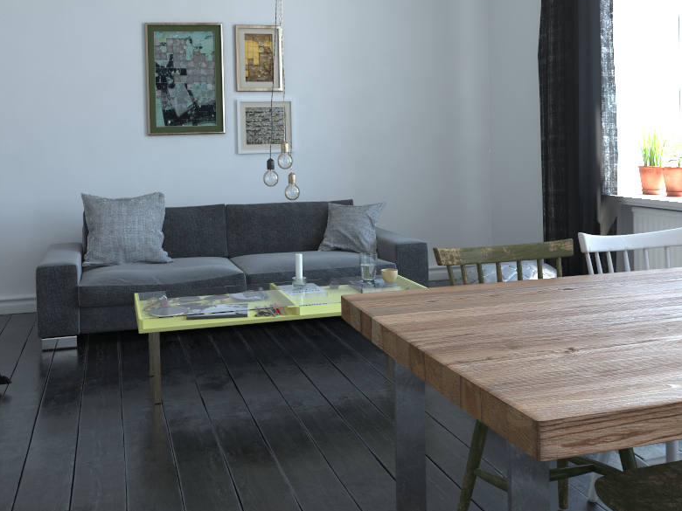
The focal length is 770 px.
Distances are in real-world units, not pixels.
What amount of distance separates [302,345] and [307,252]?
1039mm

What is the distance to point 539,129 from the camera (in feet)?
18.2

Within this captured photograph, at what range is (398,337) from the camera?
1.72 meters

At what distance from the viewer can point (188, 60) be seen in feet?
18.1

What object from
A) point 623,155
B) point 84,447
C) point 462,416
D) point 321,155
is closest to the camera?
point 84,447

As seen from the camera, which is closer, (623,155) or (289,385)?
(289,385)

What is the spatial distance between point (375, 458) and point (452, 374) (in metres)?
1.53

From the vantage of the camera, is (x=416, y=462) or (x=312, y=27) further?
(x=312, y=27)

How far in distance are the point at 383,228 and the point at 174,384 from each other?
2.75 metres

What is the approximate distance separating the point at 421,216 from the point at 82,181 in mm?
2600

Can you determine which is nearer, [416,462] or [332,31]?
[416,462]

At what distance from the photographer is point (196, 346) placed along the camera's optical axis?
14.6 feet

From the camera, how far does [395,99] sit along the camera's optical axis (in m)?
6.01

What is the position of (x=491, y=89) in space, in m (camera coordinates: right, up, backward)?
(1.24, 1.35, -6.19)

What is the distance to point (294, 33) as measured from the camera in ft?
18.7

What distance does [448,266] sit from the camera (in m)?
2.25

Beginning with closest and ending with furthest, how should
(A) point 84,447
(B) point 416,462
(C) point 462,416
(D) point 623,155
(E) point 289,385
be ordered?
(B) point 416,462 < (A) point 84,447 < (C) point 462,416 < (E) point 289,385 < (D) point 623,155

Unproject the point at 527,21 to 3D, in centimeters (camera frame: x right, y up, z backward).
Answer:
(139, 174, -557)

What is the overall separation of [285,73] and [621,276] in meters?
3.91

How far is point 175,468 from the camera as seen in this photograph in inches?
111

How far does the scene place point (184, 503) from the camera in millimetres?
2556

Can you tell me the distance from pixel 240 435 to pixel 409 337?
5.26ft

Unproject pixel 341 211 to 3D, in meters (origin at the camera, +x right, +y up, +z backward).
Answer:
(0.00, 0.31, -5.43)
